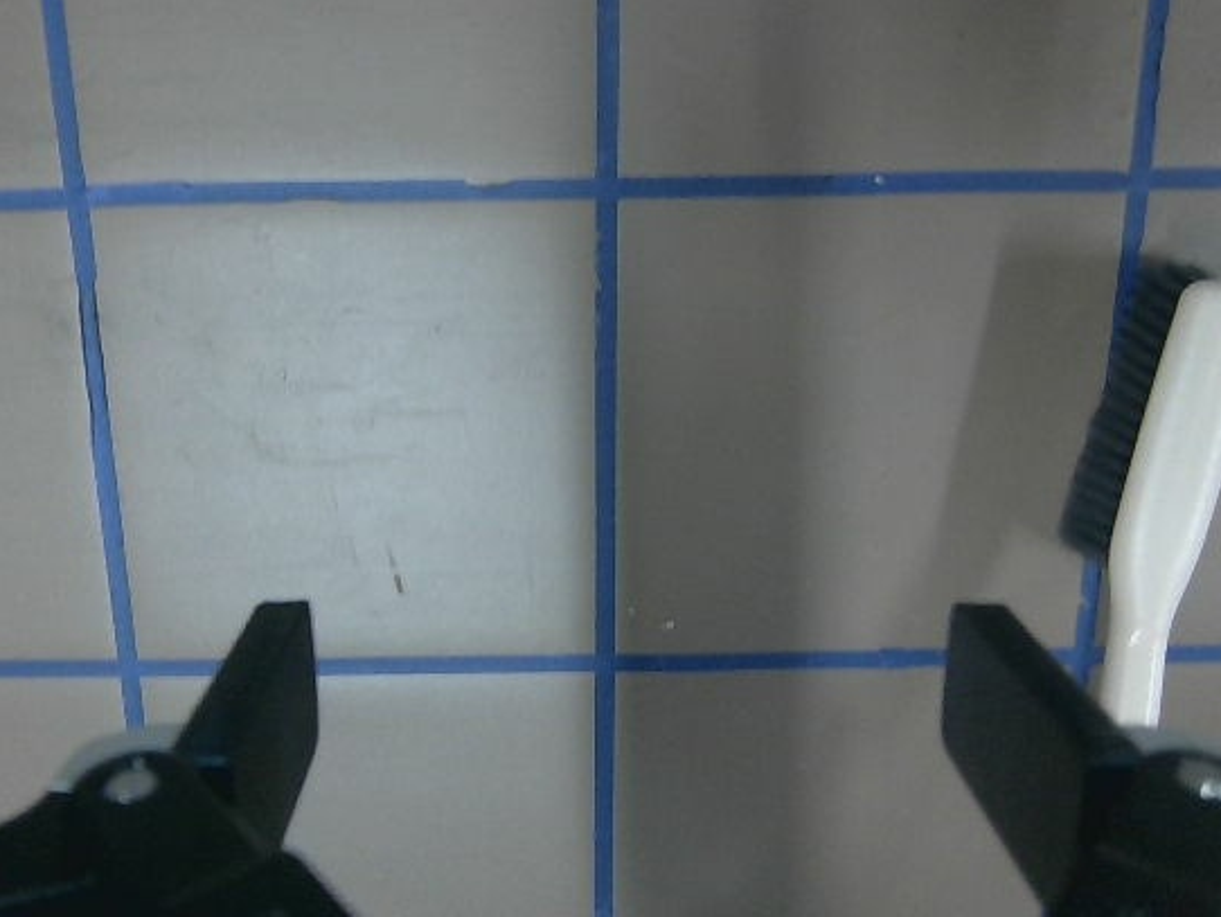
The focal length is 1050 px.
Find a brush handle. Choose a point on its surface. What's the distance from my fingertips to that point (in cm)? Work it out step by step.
Where the fingertips would meet: pixel (630, 628), depth: about 15.9 cm
Brush handle: pixel (1208, 354), depth: about 43.1 cm
Forward = object depth - fingertip depth = 43.1 - 15.9 = 27.2 cm
Right of the fingertips: about 25.7 cm
Down from the fingertips: about -4.6 cm
Total distance = sqrt(forward^2 + right^2 + down^2) = sqrt(27.2^2 + 25.7^2 + (-4.6)^2) = 37.7 cm
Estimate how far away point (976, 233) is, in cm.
47.6
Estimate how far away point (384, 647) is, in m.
0.52
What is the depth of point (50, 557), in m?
0.51
